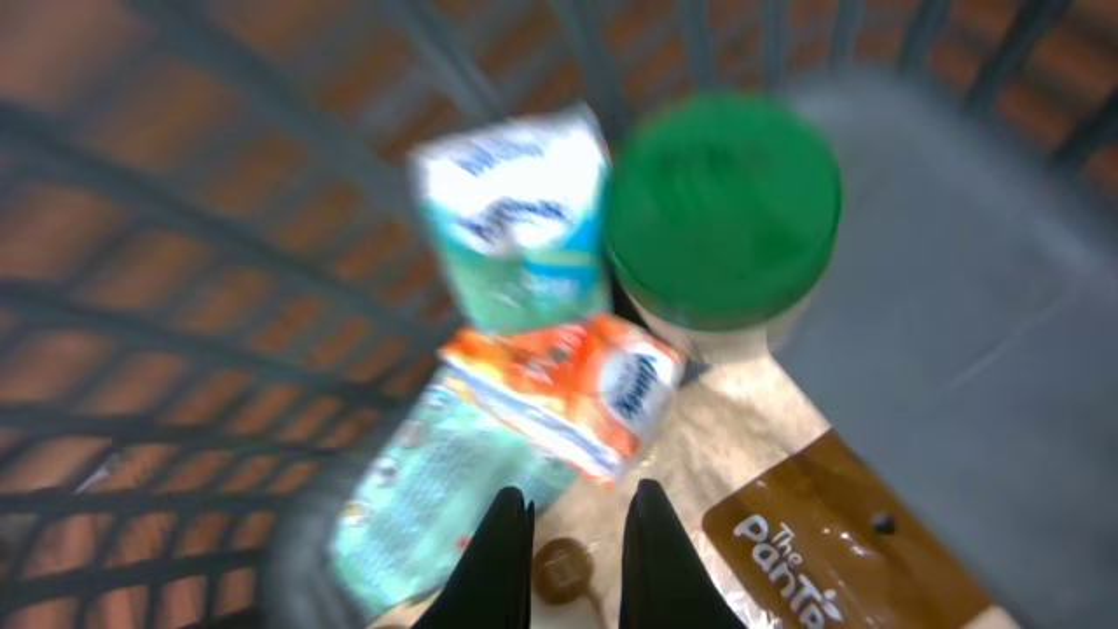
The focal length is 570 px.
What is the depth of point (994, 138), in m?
0.21
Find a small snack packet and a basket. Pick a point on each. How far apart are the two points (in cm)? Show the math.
Small snack packet: pixel (577, 381), depth ≈ 19.3 cm
Basket: pixel (227, 306), depth ≈ 15.8 cm
Gap in the image plane ≈ 10.2 cm
Depth gap = 19.3 − 15.8 = 3.5 cm
Distance = √(gap in the image plane² + depth gap²) = √(10.2² + 3.5²) = 10.8 cm
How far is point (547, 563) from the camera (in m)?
0.21
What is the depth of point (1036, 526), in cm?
18.6
